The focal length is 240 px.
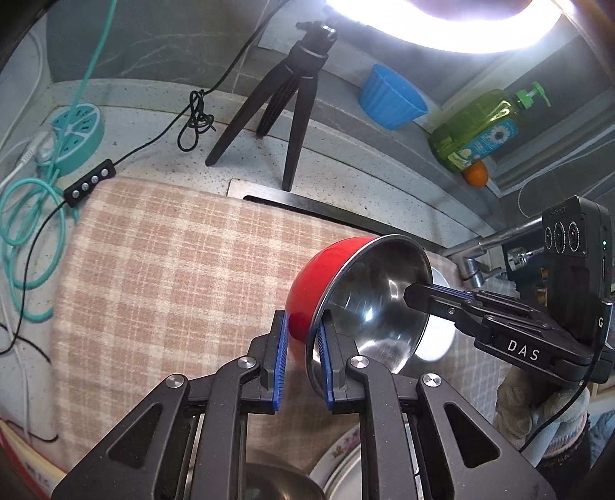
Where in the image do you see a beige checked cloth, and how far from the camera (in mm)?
(161, 269), 183 mm

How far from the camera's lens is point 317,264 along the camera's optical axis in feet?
0.390

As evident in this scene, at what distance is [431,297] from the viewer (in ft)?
0.468

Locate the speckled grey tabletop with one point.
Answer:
(159,124)

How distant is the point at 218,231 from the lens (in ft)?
0.717

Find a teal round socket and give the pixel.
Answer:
(75,130)

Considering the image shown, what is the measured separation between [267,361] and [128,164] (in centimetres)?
28.9

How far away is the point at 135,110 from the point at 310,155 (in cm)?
29.2

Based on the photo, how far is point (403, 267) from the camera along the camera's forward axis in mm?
159

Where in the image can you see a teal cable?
(27,227)

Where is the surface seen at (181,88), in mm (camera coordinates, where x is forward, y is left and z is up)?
(230, 166, 227)

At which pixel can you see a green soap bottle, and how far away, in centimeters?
(477,127), 28.2 centimeters

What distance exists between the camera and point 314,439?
0.637ft

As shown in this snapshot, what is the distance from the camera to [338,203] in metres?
0.341

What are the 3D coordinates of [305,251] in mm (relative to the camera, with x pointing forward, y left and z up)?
(254, -2, 4)

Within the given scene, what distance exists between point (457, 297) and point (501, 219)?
638 mm

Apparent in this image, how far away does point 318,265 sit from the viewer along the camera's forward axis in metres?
0.118

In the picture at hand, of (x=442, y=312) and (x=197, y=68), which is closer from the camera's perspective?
(x=442, y=312)

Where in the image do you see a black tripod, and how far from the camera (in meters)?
(284,100), 0.225 meters

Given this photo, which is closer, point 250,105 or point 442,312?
point 442,312

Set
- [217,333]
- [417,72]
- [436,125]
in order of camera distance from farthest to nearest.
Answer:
1. [436,125]
2. [417,72]
3. [217,333]

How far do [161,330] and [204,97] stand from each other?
0.957ft

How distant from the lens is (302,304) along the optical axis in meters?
0.112
